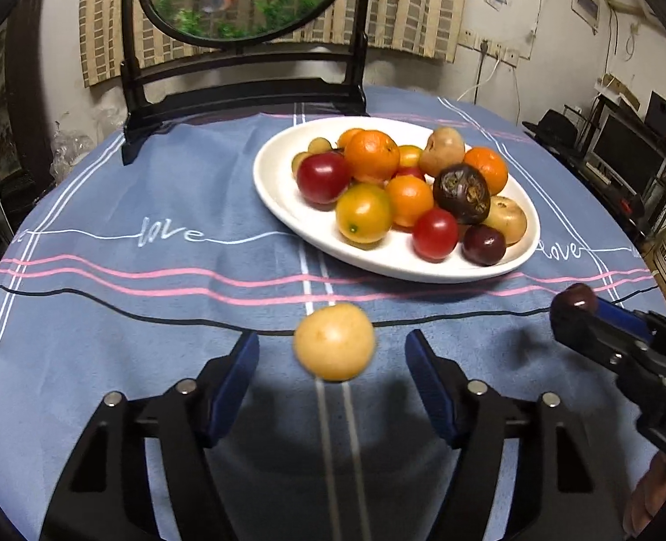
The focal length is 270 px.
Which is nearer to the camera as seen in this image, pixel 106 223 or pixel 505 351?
pixel 505 351

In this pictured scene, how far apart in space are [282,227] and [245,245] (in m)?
0.030

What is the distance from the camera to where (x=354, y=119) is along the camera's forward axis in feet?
0.948

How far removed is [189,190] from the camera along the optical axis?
218 millimetres

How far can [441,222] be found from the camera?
0.161 metres

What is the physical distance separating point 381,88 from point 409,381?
579 mm

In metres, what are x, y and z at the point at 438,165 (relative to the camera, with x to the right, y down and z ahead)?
(0.082, -0.081, 0.189)

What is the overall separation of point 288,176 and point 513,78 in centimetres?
130.4

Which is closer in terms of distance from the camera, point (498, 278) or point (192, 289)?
point (192, 289)

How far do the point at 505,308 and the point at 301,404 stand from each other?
0.490 feet

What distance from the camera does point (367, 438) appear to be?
0.375ft

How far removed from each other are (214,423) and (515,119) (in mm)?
1491

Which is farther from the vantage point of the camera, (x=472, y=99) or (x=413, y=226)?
(x=472, y=99)

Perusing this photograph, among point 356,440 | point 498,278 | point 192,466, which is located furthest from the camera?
point 498,278

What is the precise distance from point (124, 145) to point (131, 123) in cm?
3.8

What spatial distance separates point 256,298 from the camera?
15.8cm

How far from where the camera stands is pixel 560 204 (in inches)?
10.37

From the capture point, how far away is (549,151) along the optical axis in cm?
85.3

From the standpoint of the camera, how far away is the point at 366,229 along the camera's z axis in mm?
160

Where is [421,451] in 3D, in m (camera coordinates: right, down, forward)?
(0.044, 0.091, 0.109)

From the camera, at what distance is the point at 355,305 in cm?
15.9

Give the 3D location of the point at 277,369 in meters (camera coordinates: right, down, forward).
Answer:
(-0.028, 0.051, 0.133)

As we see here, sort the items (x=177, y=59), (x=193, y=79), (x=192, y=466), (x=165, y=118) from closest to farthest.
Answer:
(x=192, y=466) → (x=165, y=118) → (x=177, y=59) → (x=193, y=79)
